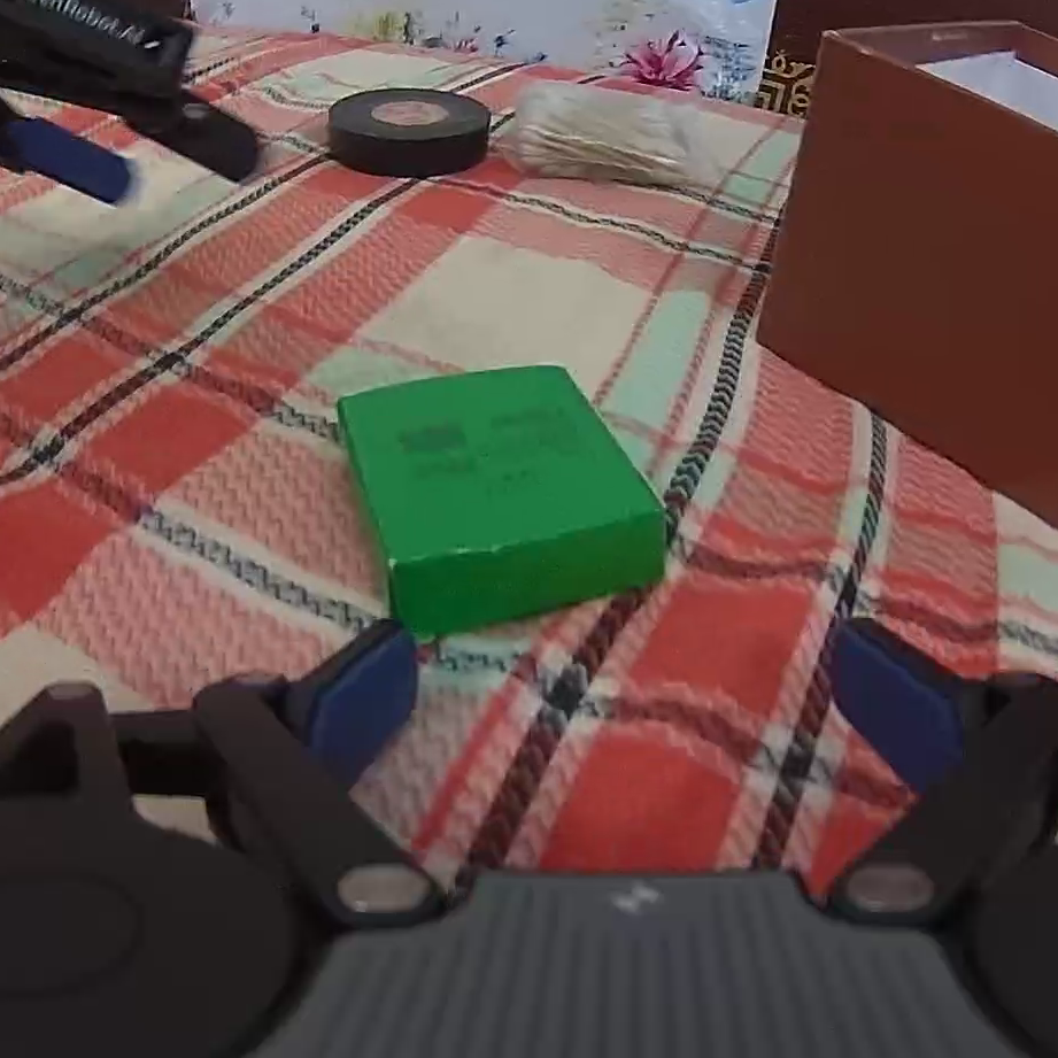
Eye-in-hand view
**Question:** Is the green flat box near 497,495 too wide to fit in the gripper, which opens to 86 millimeters?
(a) No
(b) Yes
**Answer:** (a) No

**Question:** If the green flat box near 497,495 were pushed to the black tape roll, would it move closer to the viewer or farther from the viewer?
(a) farther
(b) closer
**Answer:** (a) farther

**Question:** Which way does the black tape roll have to go in the picture to reach the green flat box near 497,495? Up or down?
(a) down
(b) up
**Answer:** (a) down

